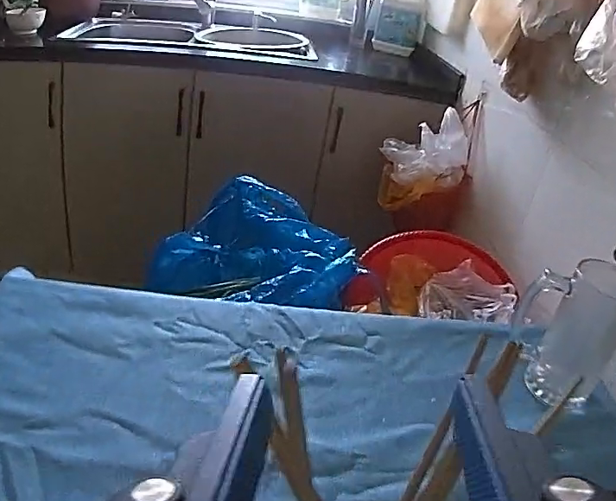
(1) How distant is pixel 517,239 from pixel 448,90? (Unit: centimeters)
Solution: about 54.6 centimeters
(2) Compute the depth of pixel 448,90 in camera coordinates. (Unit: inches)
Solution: about 54.3 inches
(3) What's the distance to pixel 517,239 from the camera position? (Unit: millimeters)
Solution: about 1034 millimeters
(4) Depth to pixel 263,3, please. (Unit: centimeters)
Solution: about 178.3 centimeters
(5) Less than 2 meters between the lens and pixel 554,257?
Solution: yes
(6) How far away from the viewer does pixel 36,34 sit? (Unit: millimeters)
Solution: about 1325 millimeters
